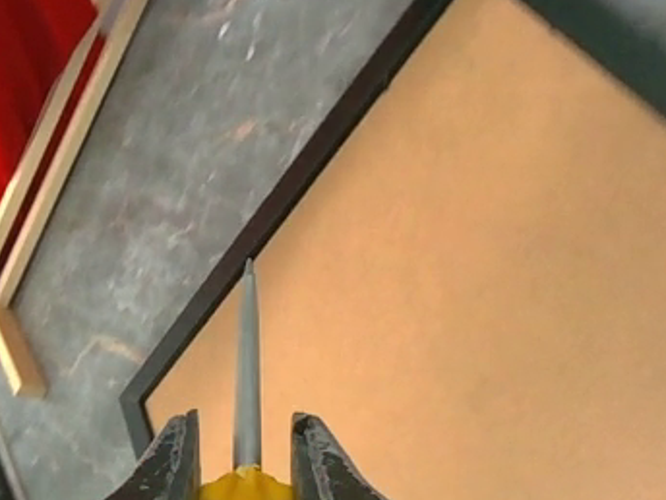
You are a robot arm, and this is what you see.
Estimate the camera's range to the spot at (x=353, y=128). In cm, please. ~44.0 cm
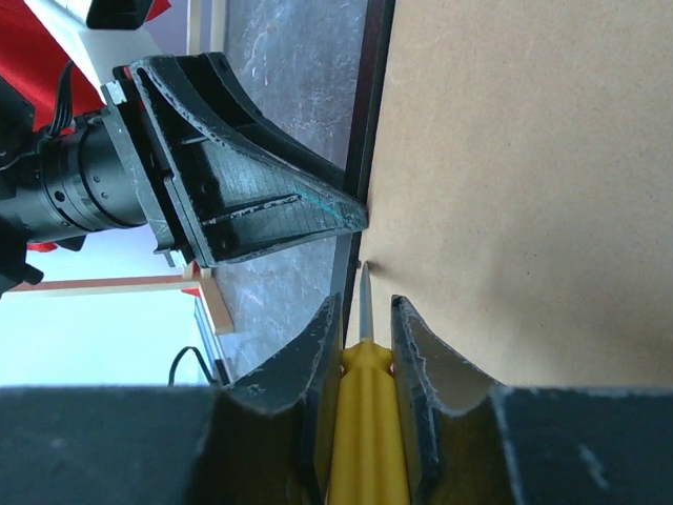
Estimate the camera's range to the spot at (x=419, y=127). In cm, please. ~19.0 cm
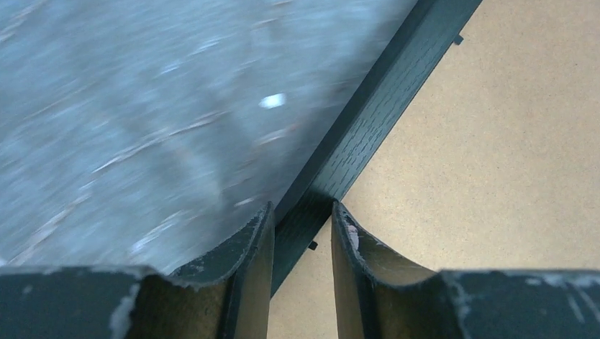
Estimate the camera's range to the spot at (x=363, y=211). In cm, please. ~15.8 cm
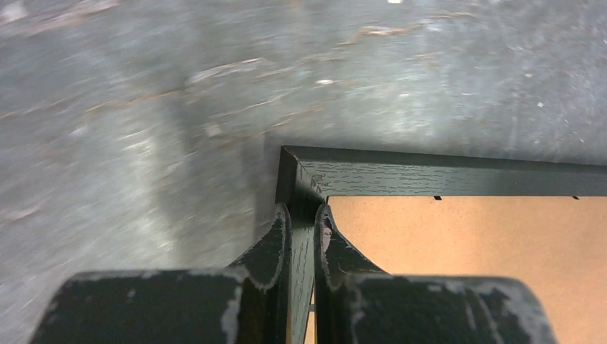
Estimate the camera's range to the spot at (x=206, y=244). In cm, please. ~16.1 cm
